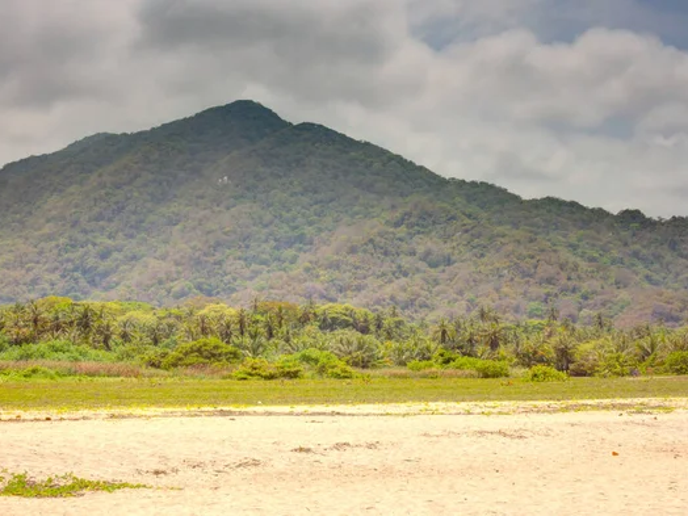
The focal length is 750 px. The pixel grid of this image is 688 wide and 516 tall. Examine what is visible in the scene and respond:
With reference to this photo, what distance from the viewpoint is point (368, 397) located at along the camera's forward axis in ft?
161

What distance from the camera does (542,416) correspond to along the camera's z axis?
35.4m

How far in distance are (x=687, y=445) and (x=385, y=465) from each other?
11.9 m

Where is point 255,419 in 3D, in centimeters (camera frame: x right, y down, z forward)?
(-387, 706, 3292)

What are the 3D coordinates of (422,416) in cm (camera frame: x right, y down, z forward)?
(361, 735, 3469)

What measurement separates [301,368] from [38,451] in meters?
54.2

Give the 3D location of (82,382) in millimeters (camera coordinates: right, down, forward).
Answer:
(-21962, 10474, 63425)

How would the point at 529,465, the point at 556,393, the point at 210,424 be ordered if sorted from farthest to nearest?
the point at 556,393 > the point at 210,424 > the point at 529,465

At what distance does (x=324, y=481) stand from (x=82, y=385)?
4324 cm

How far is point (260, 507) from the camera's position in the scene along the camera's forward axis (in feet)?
58.9

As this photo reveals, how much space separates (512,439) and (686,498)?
912 centimetres

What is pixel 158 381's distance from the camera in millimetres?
66357

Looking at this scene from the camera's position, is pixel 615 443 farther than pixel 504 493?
Yes

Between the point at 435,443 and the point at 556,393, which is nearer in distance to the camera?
the point at 435,443

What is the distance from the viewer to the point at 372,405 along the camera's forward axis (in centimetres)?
4257

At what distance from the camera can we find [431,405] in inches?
1677

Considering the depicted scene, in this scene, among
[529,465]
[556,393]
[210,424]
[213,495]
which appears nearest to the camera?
[213,495]

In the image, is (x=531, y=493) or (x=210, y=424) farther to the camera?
(x=210, y=424)

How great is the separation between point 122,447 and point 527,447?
13.7 m

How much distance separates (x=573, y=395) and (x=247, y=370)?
1341 inches

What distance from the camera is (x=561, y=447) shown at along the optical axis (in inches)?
1042

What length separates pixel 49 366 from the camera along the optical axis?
74.7 metres

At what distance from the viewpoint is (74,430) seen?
27692 mm
